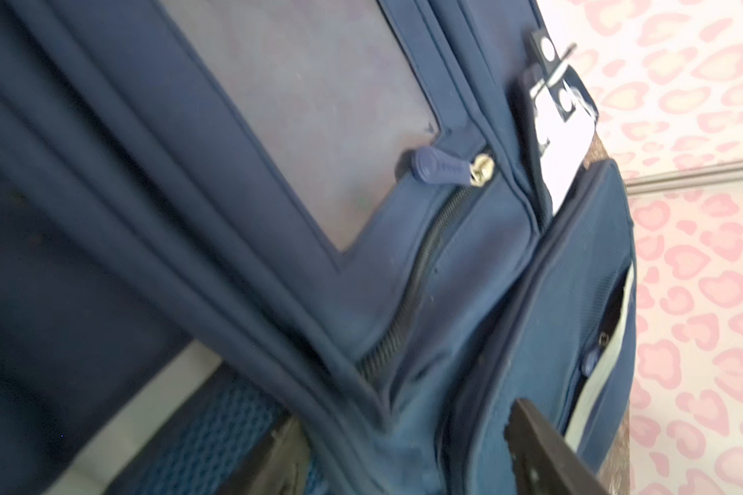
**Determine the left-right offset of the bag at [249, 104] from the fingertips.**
left by 43 millimeters

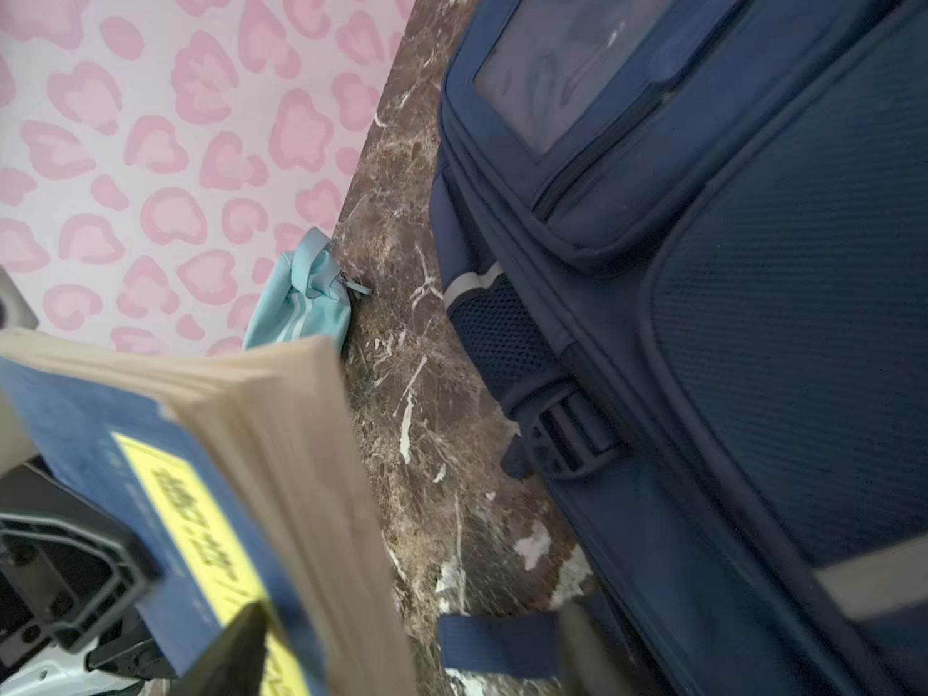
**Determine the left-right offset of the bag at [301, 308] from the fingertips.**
left by 104 millimeters

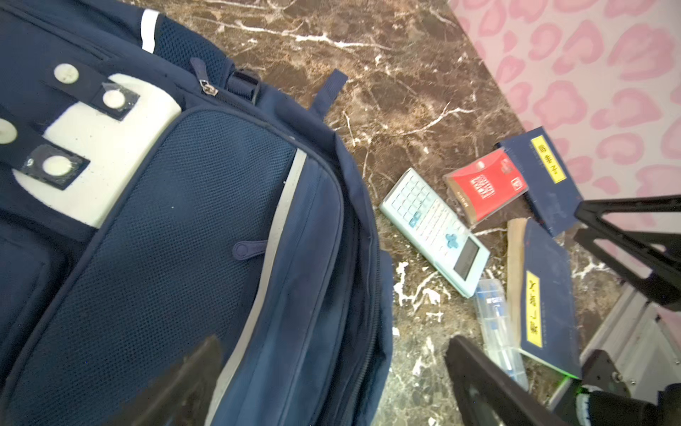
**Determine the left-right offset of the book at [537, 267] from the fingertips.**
right by 325 millimeters

